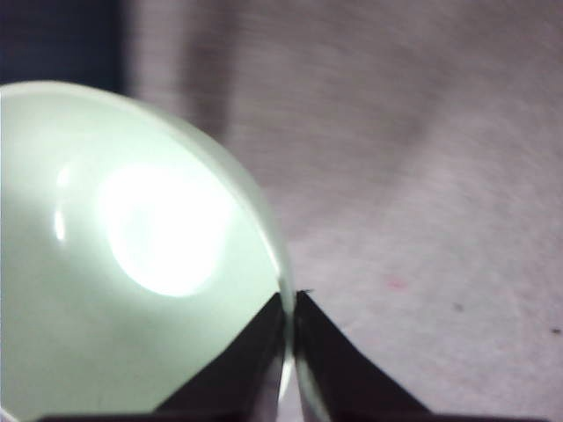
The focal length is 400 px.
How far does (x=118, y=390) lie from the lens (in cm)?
15.5

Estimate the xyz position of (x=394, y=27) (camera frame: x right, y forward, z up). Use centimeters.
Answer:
(5.1, 19.2, 8.8)

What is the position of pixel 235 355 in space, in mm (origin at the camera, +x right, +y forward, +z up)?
(-12, 86, -31)

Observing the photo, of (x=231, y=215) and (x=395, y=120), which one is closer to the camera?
(x=231, y=215)

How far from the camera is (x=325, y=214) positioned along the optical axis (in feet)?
0.75

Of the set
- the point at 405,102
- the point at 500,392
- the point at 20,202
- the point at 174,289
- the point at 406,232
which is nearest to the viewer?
the point at 20,202

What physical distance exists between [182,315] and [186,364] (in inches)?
0.81

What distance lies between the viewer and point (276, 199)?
0.764ft

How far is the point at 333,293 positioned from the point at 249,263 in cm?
10.7

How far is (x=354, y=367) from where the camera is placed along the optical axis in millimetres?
81

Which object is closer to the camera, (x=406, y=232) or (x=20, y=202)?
(x=20, y=202)

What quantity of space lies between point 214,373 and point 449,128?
6.79 inches

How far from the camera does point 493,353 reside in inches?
9.32

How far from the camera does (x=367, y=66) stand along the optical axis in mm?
200

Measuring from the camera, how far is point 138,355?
0.540ft

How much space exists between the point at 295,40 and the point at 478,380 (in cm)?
22.5

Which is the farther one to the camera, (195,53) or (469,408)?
(469,408)

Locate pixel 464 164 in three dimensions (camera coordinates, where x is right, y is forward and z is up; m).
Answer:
(0.091, 0.206, 0.023)

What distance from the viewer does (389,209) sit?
0.22m

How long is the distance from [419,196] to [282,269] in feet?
0.44

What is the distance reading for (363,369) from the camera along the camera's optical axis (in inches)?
3.15

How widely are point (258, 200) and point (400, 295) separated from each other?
15.7cm

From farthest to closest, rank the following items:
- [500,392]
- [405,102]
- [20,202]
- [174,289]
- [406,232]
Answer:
[500,392], [406,232], [405,102], [174,289], [20,202]
